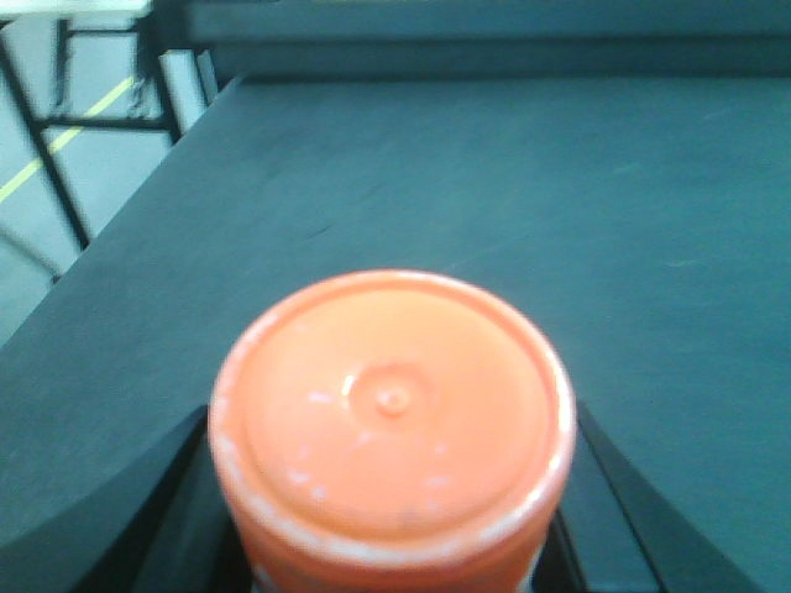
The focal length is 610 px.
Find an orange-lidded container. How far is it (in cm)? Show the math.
Position in the image: (391, 416)
Endpoints: (209, 431), (574, 431)
Span in the image = 574 - 209 = 365 px
Real span ≈ 4.9 cm
Depth = focal length × real span / span in the image = 610 × 4.9 / 365 = 8.2 cm
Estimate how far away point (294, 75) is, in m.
0.702
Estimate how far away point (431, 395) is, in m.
0.087
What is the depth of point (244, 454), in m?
0.081
